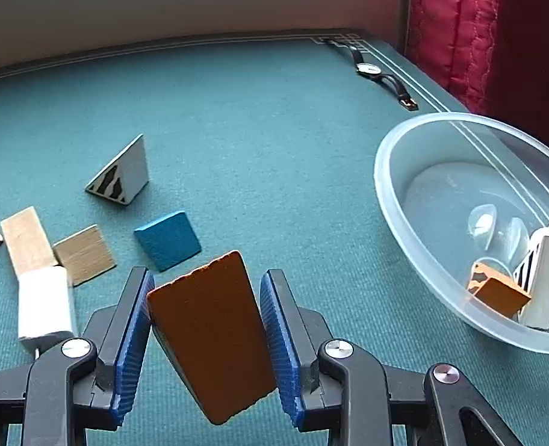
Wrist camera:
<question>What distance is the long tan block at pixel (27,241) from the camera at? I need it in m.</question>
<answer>0.193 metres</answer>
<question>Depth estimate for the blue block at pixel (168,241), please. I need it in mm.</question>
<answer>213 millimetres</answer>
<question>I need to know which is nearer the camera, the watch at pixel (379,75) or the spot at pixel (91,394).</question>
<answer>the spot at pixel (91,394)</answer>
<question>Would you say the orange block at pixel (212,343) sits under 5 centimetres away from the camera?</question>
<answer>no</answer>
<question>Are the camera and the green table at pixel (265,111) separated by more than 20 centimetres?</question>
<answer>yes</answer>
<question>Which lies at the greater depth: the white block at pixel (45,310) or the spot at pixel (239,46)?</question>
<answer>the spot at pixel (239,46)</answer>
